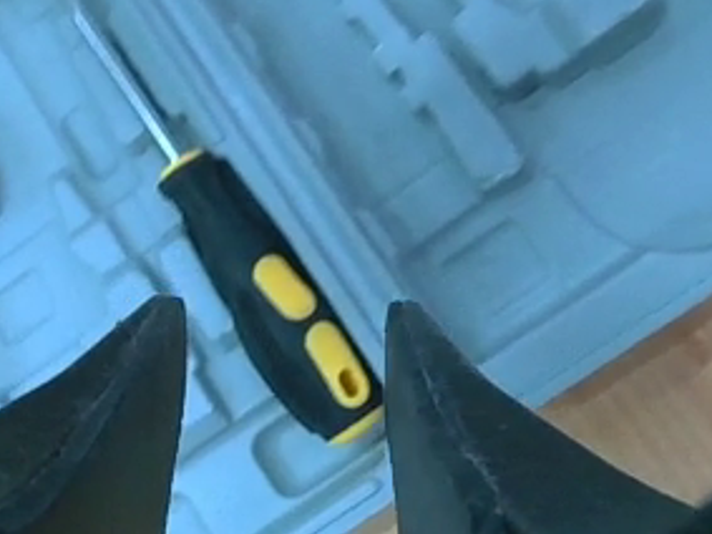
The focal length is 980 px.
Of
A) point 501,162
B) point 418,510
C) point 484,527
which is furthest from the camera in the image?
point 501,162

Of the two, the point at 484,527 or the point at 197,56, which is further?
the point at 197,56

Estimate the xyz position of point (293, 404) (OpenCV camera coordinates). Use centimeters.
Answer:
(-1.6, 3.4, 24.7)

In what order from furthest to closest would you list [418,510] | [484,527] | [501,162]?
[501,162] → [418,510] → [484,527]

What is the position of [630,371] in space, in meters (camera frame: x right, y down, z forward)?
(0.071, 0.027, 0.258)

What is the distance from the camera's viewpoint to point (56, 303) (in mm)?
277

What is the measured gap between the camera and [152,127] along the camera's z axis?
25.8 centimetres

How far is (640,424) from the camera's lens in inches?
10.11

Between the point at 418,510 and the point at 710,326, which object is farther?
the point at 710,326

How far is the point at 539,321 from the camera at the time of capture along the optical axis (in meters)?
0.247

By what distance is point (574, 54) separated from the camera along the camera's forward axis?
9.63 inches

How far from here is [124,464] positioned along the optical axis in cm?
10.4

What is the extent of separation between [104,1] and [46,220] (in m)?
0.064

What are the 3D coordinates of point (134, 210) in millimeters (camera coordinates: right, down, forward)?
(-61, -16, 269)

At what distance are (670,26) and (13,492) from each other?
8.69 inches

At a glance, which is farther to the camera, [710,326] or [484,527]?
[710,326]

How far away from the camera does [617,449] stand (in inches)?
10.14

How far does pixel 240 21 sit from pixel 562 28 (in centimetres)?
8.9

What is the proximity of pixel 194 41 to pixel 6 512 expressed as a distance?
20.1 centimetres

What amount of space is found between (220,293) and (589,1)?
0.119 meters

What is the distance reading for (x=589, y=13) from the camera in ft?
0.789

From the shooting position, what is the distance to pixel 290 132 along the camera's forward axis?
249 millimetres
